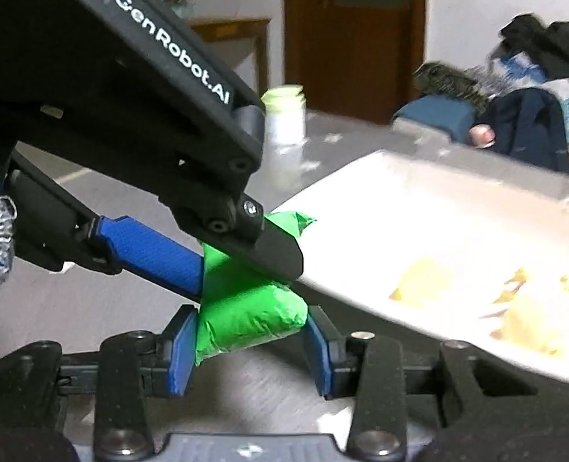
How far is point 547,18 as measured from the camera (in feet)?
4.815

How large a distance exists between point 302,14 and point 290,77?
386 millimetres

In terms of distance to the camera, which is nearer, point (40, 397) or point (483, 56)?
point (40, 397)

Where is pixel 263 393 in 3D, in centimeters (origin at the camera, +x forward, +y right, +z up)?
(22.8, -1.1, -9.0)

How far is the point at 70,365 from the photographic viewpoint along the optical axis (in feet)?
0.266

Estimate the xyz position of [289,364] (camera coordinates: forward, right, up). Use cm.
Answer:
(25.1, 0.4, -8.0)

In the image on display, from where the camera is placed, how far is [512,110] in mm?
1106

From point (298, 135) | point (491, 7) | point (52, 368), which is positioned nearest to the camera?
point (52, 368)

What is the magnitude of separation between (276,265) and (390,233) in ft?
0.774

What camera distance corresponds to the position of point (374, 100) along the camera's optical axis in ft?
7.730

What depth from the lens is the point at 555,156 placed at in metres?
1.160

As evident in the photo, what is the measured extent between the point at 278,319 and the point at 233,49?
2.707m

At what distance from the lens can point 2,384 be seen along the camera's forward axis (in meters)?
0.067

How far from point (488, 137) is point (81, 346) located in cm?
121.6

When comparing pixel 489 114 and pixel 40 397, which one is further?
pixel 489 114

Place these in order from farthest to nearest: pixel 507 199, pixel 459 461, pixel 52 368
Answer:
pixel 507 199, pixel 52 368, pixel 459 461

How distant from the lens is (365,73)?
2.317 metres

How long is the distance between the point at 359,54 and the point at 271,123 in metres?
1.964

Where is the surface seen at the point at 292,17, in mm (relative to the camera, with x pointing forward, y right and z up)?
(2259, 61, 1211)

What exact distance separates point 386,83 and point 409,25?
366 millimetres

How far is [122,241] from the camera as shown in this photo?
14.7 centimetres

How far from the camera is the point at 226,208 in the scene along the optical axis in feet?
0.362

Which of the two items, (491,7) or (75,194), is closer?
(75,194)
